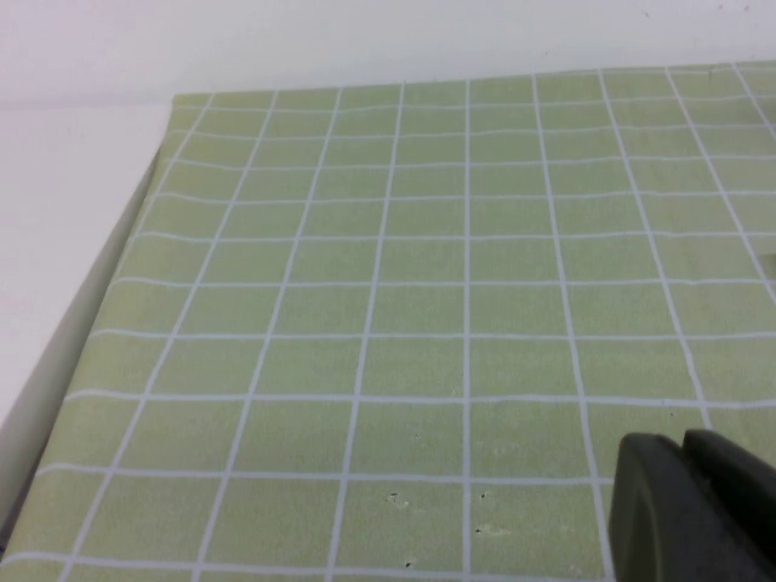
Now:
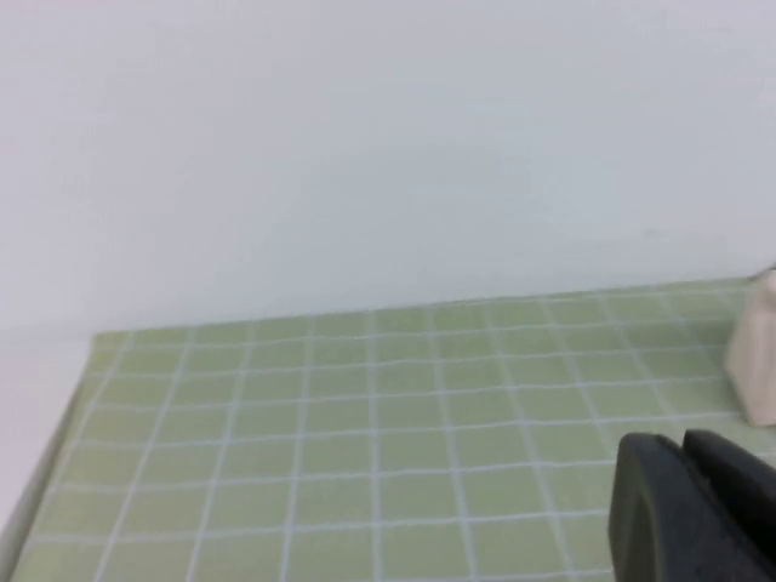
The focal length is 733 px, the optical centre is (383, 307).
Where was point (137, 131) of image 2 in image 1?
out of view
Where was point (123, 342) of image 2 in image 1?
[203, 104]
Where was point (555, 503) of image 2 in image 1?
[667, 273]
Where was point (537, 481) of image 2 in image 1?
[648, 252]
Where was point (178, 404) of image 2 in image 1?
[261, 164]
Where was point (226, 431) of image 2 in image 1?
[310, 191]
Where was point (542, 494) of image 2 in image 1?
[652, 264]
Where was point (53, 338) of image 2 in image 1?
[134, 99]
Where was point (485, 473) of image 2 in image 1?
[589, 242]
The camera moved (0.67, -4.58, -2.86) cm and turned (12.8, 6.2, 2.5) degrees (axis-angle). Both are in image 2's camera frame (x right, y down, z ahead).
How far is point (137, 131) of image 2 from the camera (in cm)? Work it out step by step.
Same point in image 1: out of view, so can't triangulate
Estimated depth ≈ 50.4 cm
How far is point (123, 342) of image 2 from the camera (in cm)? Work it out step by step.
Same point in image 1: (203, 104)
Lens distortion: small
With the camera's turn undone = (203, 104) rotated by (-12.8, -6.2, -2.5) degrees = (119, 279)
Parallax in y = 279 - 342 = -63 px
Pixels from centre = 279 - 307 = -28 px
Depth = (focal length * move down - pixels from centre * move ahead) / parallax = (733 * (-4.58) - (-28) * (-2.86)) / (-63) = (-3357.14 - 80.08) / (-63) = -3437.22 / (-63) = 54.6 cm
